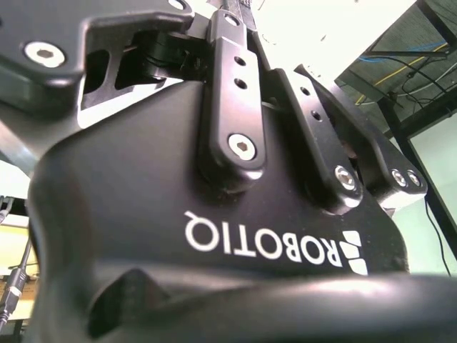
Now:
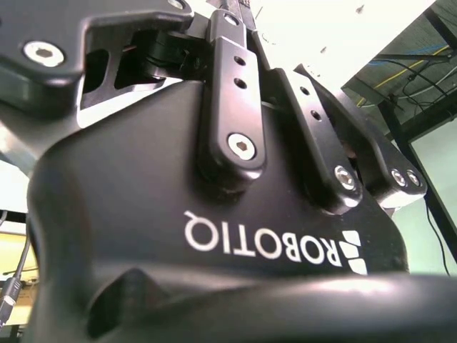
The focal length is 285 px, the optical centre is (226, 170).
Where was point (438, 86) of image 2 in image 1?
[438, 83]
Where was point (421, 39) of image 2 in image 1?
[420, 36]
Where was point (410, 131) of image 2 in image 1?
[409, 128]
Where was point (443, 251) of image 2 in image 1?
[442, 247]
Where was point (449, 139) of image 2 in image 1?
[448, 136]
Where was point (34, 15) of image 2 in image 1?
moved
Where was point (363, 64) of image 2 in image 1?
[358, 50]
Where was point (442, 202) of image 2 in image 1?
[441, 198]
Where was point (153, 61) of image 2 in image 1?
moved
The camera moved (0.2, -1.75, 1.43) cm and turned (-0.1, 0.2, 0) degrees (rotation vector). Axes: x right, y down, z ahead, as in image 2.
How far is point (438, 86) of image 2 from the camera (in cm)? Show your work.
Match in image 1: (438, 83)
Lens distortion: small
With the camera's turn undone = (438, 83) rotated by (0.1, -0.2, 0) degrees = (437, 83)
Disparity in y = 83 - 86 = -3 px, too small to triangulate
Estimated depth ≈ 121.9 cm
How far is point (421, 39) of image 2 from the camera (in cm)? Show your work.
Match in image 1: (420, 36)
Lens distortion: small
With the camera's turn undone = (420, 36) rotated by (0.1, -0.2, 0) degrees = (419, 36)
Disparity in y = 36 - 39 = -3 px, too small to triangulate
Estimated depth ≈ 104.6 cm
